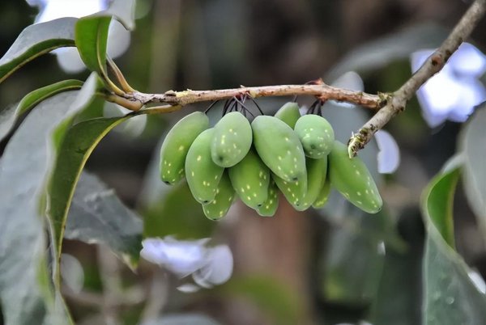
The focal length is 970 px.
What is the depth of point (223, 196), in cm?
25.5
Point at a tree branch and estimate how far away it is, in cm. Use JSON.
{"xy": [260, 92], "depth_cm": 24.7}
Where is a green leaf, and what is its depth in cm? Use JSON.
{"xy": [74, 168], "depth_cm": 25.8}
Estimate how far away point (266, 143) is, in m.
0.242
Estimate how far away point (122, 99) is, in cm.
24.4
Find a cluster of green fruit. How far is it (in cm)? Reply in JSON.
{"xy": [264, 162], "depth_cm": 24.9}
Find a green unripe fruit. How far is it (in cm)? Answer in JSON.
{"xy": [202, 169], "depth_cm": 24.3}
